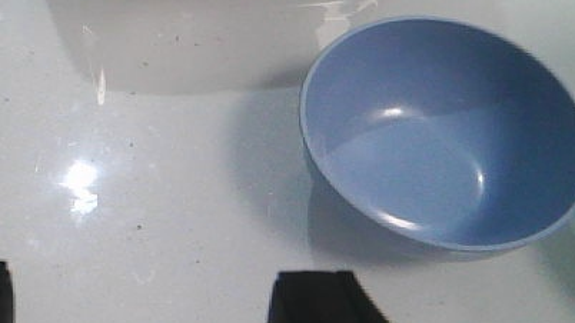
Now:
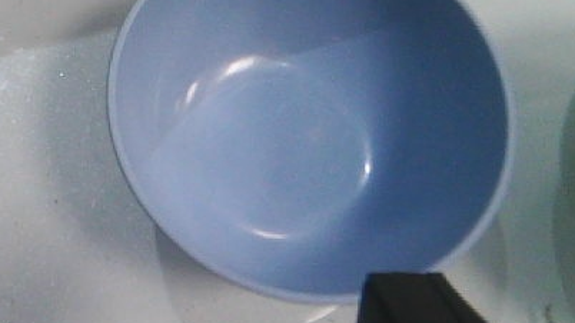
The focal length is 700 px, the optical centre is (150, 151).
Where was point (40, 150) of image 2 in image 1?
[230, 154]
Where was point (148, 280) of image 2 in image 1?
[300, 251]
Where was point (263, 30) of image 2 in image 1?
[404, 94]
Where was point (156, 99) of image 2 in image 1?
[322, 125]
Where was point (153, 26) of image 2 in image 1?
[330, 71]
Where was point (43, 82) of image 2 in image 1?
[236, 111]
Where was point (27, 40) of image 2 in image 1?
[228, 84]
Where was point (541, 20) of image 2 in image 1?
out of view
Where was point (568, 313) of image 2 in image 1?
out of view
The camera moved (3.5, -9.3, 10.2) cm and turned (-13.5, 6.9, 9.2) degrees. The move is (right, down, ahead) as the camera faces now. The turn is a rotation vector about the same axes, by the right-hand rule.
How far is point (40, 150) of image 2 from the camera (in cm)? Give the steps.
Match in image 1: (230, 154)
Lens distortion: small
With the camera's turn undone = (230, 154) rotated by (13.5, -6.9, -9.2) degrees = (132, -19)
Shift in y = -19 - 150 = -169 px
Pixels from centre = -19 - 151 = -170 px
Depth = (focal length * move down - pixels from centre * move ahead) / shift = (700 * (-9.3) - (-170) * 10.2) / (-169) = (-6510 - (-1734)) / (-169) = -4776 / (-169) = 28.3 cm
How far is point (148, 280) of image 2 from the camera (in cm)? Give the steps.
Match in image 1: (300, 251)
Lens distortion: small
With the camera's turn undone = (300, 251) rotated by (13.5, -6.9, -9.2) degrees = (214, 67)
Shift in y = 67 - 280 = -213 px
Pixels from centre = 67 - 151 = -84 px
Depth = (focal length * move down - pixels from centre * move ahead) / shift = (700 * (-9.3) - (-84) * 10.2) / (-213) = (-6510 - (-856.8)) / (-213) = -5653.2 / (-213) = 26.5 cm
